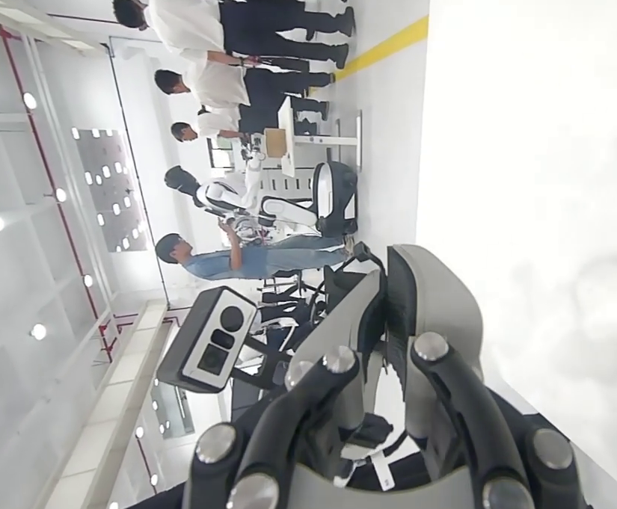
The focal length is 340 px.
The camera sees point (358, 145) at a depth of 2.77 metres.
Between point (357, 180) and point (66, 472), the one that comes first in depth is point (357, 180).
Point (85, 103) appears at a camera distance of 5.96 metres.
